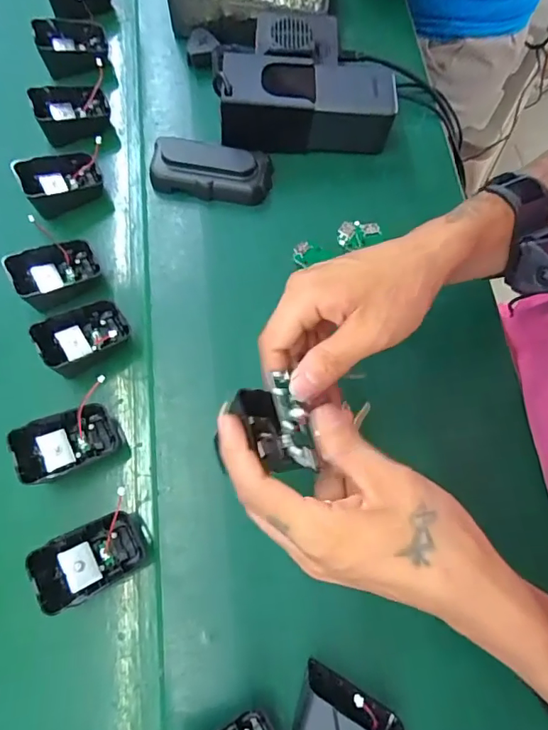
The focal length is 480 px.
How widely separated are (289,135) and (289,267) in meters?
0.127

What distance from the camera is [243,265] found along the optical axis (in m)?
0.428

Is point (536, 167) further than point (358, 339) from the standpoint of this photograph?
Yes

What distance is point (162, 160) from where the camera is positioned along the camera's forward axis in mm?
424

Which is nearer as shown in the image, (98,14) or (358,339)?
(358,339)

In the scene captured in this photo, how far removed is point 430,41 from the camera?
0.637m

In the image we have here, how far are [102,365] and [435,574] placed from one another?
0.296 meters

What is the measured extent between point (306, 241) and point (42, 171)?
0.813ft

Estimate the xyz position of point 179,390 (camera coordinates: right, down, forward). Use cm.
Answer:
(-7.6, 2.1, 38.5)

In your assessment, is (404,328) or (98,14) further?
(98,14)

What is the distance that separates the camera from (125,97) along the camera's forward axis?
0.501 m

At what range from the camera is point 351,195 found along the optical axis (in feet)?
1.495

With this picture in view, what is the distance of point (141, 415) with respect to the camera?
0.383 m

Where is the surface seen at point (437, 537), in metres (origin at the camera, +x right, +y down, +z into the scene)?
(0.075, 0.079, 0.218)

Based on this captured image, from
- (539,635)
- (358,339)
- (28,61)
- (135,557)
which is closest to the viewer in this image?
(539,635)

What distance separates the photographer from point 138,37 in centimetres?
51.9

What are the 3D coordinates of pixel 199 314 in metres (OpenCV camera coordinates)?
(-0.065, -0.043, 0.415)

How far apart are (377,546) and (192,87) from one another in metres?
0.473

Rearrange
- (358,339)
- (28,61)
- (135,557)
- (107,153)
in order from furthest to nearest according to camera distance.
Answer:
(28,61), (107,153), (135,557), (358,339)

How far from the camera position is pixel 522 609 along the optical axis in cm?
21.2

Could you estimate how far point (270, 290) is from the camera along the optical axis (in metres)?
0.425

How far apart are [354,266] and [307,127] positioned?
22.8 centimetres

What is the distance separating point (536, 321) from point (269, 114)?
0.281 metres
